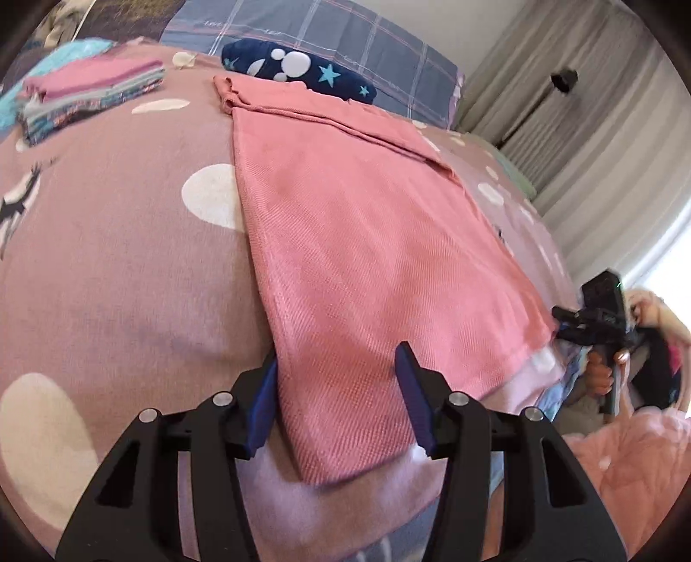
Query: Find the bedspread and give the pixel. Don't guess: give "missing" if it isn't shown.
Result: (x=121, y=268)
